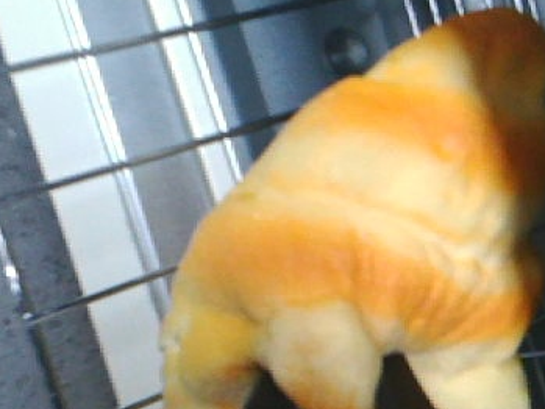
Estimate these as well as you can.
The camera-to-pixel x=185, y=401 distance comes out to 4.6 in.
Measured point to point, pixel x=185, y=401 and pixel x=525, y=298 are 2.1 in apart.
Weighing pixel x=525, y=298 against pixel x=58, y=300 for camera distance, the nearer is pixel x=525, y=298.
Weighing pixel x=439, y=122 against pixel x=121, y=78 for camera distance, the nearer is pixel x=439, y=122.
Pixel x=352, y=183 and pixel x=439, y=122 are 0.6 in apart.
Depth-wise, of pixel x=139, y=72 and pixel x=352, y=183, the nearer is pixel x=352, y=183.
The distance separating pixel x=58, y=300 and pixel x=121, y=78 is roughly 2.7 in.
